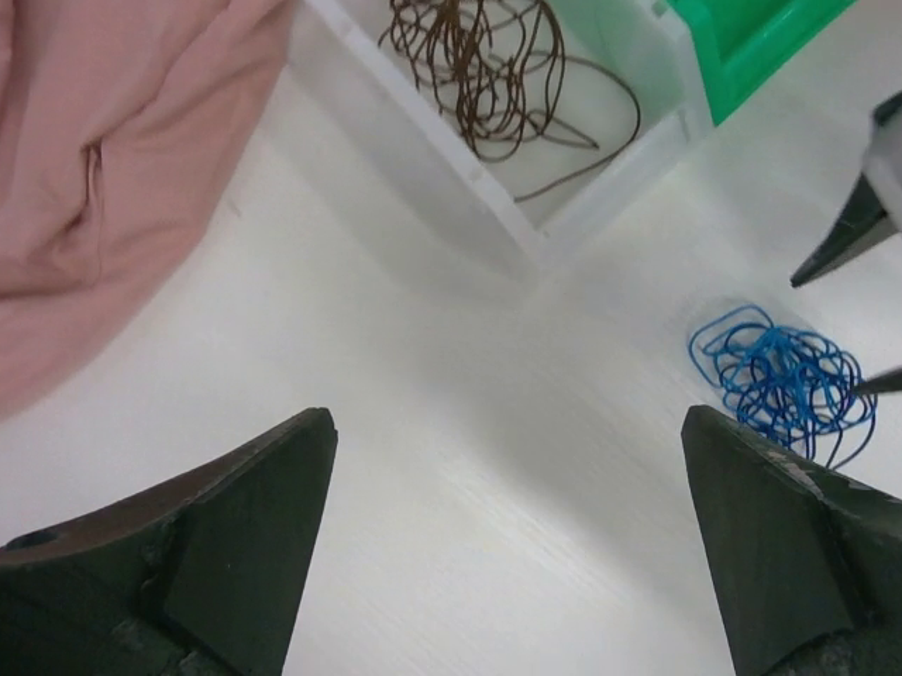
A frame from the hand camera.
Compute the depth of the pink cloth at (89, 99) in camera coordinates.
It's roughly 32.3 cm from the lens.
Is the separation between the white bin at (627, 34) and the tool tip below 30 cm? True or false?
true
Estimate how far the pink cloth sits to the left or right of the gripper tips.
Roughly 22.4 cm left for the pink cloth.
